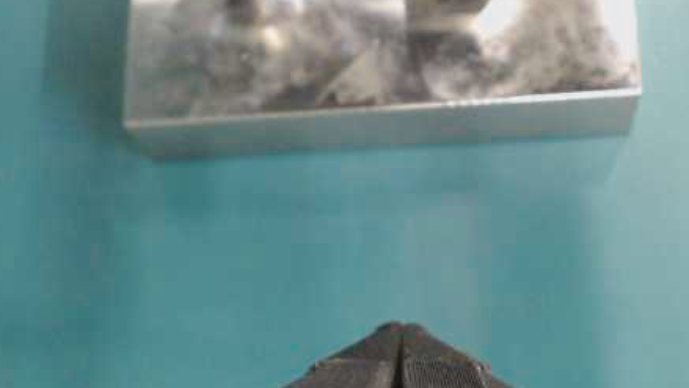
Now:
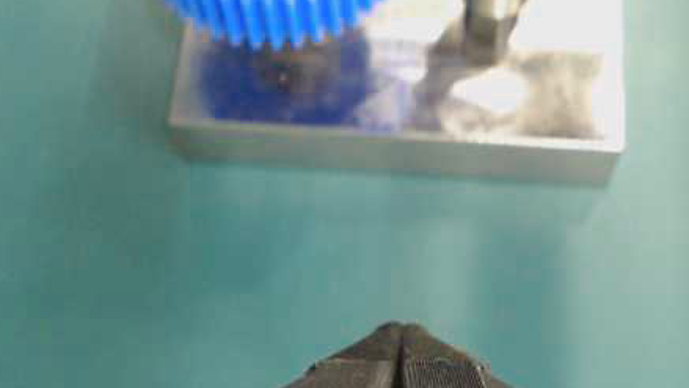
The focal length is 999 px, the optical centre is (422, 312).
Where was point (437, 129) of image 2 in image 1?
[425, 97]
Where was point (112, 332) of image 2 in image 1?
[95, 369]
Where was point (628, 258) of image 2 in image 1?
[661, 215]
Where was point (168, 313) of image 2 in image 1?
[154, 340]
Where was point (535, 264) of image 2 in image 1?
[556, 235]
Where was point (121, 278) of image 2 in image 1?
[98, 307]
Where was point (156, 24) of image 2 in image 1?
[98, 4]
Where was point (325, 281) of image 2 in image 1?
[322, 284]
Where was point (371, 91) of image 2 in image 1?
[345, 59]
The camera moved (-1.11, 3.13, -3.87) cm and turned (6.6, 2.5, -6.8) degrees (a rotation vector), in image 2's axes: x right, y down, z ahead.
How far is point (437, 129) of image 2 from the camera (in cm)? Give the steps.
Same point in image 1: (425, 97)
Lens distortion: small
Without the rotation = (425, 97) rotated by (-6.6, -2.5, 6.8) degrees = (400, 214)
Parallax in y = 214 - 129 = 85 px
Pixels from centre = 214 - 312 = -98 px
Depth = (focal length * move down - pixels from centre * move ahead) / parallax = (999 * 3.13 - (-98) * (-3.87)) / 85 = (3126.87 - 379.26) / 85 = 2747.61 / 85 = 32.3 cm
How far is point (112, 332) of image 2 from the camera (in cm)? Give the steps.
Same point in image 1: (95, 369)
Lens distortion: small
Without the rotation = (95, 369) rotated by (-6.6, -2.5, 6.8) degrees = (31, 444)
Parallax in y = 444 - 332 = 112 px
Pixels from centre = 444 - 312 = 132 px
Depth = (focal length * move down - pixels from centre * move ahead) / parallax = (999 * 3.13 - 132 * (-3.87)) / 112 = (3126.87 - (-510.84)) / 112 = 3637.71 / 112 = 32.5 cm
